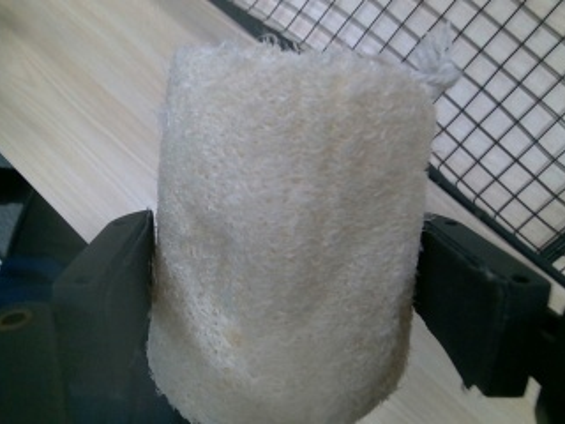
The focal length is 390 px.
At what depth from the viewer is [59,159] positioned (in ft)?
0.949

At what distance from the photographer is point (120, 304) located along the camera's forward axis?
7.1cm

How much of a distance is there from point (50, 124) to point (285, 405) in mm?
301

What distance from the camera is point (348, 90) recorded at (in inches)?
2.57

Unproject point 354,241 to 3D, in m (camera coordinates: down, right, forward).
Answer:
(0.006, 0.013, 0.074)

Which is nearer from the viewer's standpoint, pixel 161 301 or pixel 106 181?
pixel 161 301

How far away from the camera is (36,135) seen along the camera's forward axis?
0.293 meters

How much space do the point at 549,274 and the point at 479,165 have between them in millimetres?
66

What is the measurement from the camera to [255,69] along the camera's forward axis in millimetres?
64

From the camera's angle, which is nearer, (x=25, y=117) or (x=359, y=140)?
(x=359, y=140)

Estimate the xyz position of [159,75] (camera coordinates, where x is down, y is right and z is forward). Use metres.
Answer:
(-0.094, -0.084, 0.256)

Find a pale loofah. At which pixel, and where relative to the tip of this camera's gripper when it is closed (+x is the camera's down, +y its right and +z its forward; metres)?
(292, 239), offset (-0.001, 0.004, -0.042)

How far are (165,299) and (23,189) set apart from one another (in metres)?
0.572

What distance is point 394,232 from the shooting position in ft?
0.255

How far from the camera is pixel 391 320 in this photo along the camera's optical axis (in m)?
0.082

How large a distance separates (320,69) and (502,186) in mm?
183

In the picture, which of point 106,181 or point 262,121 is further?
point 106,181

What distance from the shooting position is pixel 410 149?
74 millimetres
